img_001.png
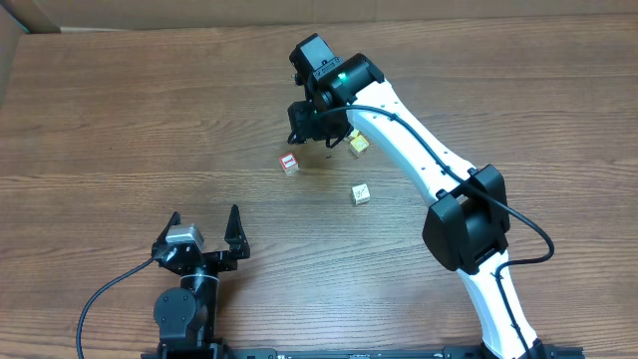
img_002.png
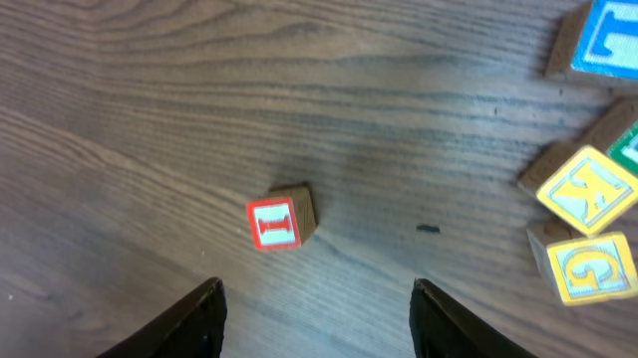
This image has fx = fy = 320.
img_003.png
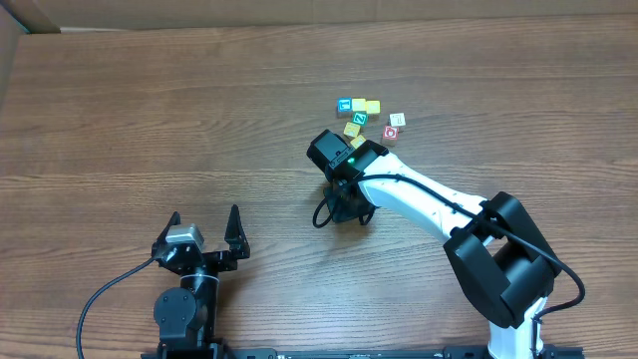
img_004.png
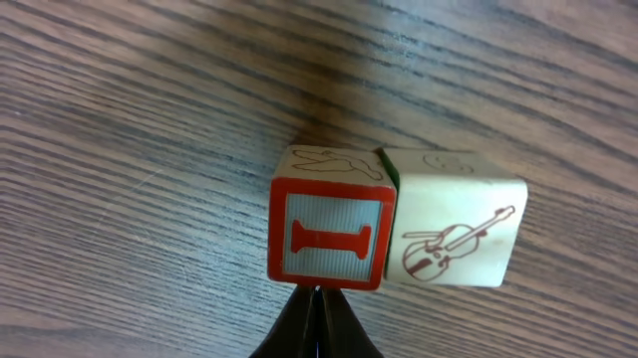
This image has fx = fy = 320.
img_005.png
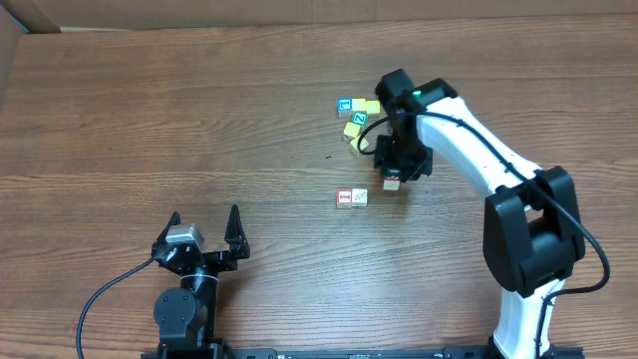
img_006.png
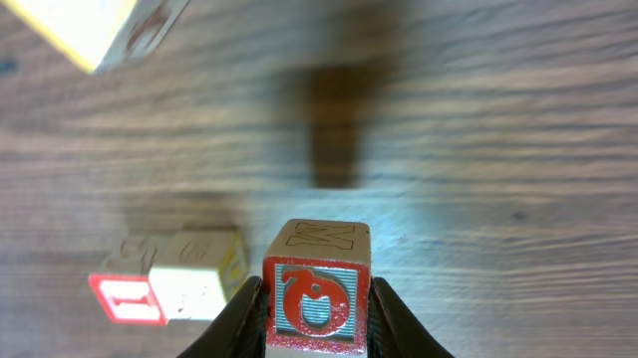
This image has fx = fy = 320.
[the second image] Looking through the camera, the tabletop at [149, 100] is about 9.2 inches away.
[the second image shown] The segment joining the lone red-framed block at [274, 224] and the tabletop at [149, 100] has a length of 5.3 inches.
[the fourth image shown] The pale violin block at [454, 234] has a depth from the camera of 3.1 inches.
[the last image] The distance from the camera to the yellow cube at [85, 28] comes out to 3.5 inches.
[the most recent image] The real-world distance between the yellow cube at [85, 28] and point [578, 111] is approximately 6.3 inches.
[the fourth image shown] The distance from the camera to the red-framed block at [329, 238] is 2.9 inches.
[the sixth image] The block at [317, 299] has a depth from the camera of 3.4 inches.
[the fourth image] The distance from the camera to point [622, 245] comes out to 4.3 inches.
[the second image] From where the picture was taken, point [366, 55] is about 7.2 inches away.
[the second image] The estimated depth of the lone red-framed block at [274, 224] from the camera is 7.3 inches.
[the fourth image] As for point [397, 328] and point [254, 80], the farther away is point [397, 328].
